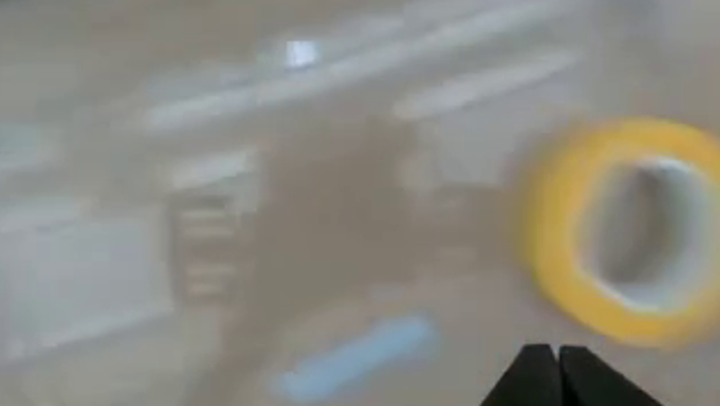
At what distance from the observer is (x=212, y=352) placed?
8.35 inches

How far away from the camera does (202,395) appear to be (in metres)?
0.213

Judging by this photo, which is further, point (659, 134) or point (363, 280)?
point (363, 280)

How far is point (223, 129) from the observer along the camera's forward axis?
8.11 inches

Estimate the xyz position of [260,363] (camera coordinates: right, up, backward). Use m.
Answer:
(-0.027, -0.045, -0.213)

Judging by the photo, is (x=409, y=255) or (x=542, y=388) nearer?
(x=542, y=388)

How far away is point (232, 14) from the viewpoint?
8.00 inches

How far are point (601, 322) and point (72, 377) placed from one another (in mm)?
143

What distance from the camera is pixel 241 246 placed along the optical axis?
0.687 ft

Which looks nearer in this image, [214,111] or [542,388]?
[542,388]

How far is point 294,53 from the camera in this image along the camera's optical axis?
205mm

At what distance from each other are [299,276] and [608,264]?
0.091m

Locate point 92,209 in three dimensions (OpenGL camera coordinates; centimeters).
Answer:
(-6.8, -0.2, -20.7)

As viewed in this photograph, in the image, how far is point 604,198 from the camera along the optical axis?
0.699ft

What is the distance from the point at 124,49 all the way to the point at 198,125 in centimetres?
2.5

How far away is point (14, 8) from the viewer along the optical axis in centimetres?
20.0

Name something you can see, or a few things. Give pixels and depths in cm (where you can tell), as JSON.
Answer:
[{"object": "yellow tape roll", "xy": [643, 230], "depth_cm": 21.7}, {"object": "clear container", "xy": [159, 258]}]

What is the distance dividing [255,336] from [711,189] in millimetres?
132
